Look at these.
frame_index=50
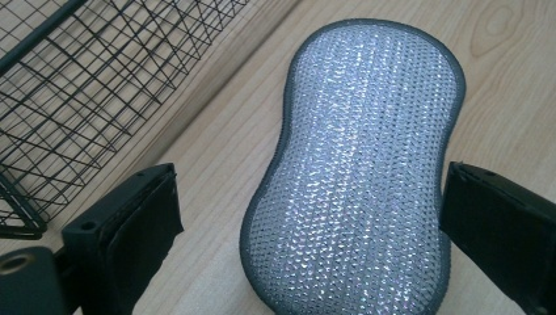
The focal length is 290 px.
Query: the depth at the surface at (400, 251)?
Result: 5.1 inches
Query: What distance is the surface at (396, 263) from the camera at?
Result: 5.1 inches
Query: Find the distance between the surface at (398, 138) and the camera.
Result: 5.8 inches
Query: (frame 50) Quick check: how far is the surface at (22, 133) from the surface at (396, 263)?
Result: 9.5 inches
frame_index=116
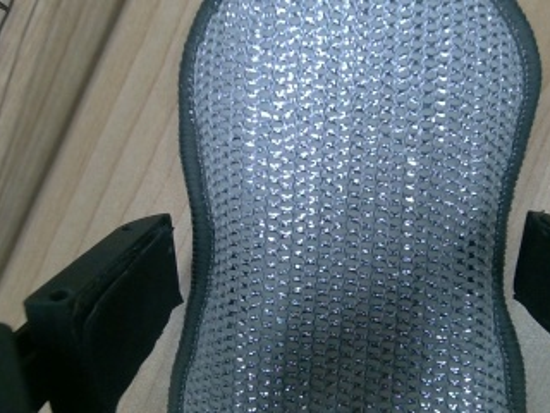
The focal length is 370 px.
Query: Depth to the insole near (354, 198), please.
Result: 3.2 inches
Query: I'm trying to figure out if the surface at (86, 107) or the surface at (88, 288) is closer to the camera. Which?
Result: the surface at (88, 288)
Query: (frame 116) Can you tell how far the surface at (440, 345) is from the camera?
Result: 3.6 inches
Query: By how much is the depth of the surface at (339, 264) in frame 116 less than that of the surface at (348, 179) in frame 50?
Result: 2.3 inches
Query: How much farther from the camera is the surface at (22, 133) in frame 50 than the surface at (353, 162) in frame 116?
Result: 4.1 inches
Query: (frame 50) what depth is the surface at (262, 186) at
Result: 6.0 inches
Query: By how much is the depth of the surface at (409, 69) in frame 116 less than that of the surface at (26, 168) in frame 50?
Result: 3.6 inches
